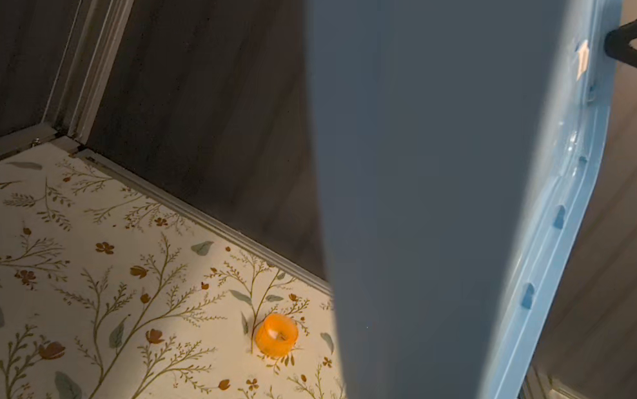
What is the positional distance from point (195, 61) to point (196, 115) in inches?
2.61

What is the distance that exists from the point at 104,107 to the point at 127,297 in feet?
0.973

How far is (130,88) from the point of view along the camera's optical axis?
621 mm

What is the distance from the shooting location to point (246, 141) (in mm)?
616

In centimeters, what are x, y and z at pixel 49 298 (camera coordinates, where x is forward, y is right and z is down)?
(41.7, -21.8, 7.5)

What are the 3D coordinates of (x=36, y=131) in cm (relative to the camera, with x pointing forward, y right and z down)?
(59.6, -33.2, -8.0)

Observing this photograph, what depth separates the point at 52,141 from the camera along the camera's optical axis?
602 millimetres

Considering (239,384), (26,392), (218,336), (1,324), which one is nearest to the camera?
(26,392)

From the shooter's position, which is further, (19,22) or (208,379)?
(19,22)

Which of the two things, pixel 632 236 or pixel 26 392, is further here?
pixel 632 236

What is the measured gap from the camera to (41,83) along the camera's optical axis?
0.577 meters

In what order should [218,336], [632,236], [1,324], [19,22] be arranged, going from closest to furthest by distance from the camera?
[1,324], [218,336], [19,22], [632,236]

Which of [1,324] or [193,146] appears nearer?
[1,324]

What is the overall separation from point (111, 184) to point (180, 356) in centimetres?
22.9

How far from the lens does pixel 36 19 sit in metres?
0.510

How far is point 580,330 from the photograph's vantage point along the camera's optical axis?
63.3 centimetres

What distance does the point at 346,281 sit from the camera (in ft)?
0.232

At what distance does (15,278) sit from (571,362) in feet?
2.382

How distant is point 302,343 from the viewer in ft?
1.640

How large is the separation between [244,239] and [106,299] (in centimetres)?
21.4

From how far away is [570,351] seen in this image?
2.140 ft

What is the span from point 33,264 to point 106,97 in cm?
26.9

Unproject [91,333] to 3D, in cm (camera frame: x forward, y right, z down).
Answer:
(40.9, -18.1, 10.2)
